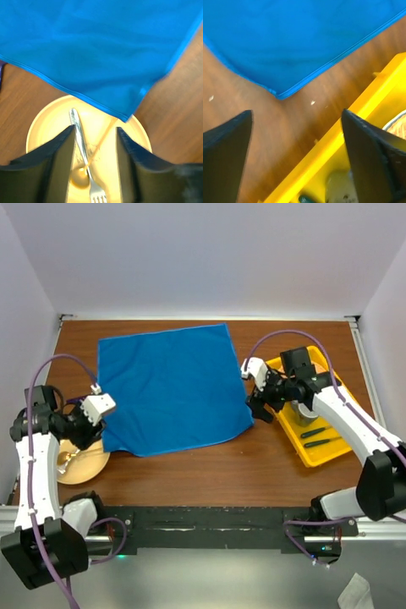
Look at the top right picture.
To center on the yellow tray at pixel (380, 97), the arm must translate right.
The axial distance from the jaws to the yellow tray at pixel (380, 97) is 1.9 in.
